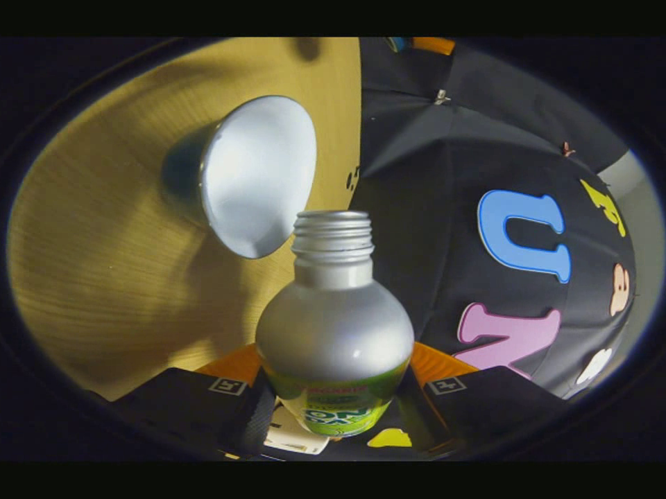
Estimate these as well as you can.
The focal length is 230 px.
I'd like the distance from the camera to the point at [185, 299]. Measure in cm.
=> ~10.4 cm
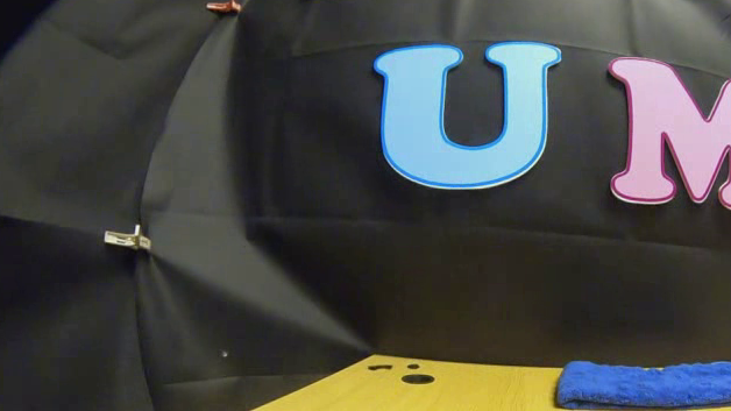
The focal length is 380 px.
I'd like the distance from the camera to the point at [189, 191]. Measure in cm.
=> ~69.8 cm
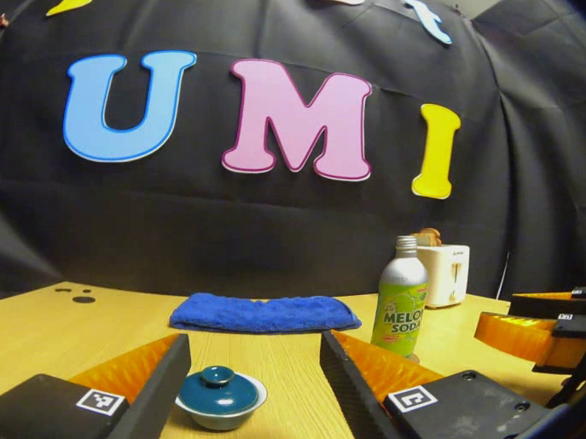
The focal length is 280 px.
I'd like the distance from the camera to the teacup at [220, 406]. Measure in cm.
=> ~15.4 cm
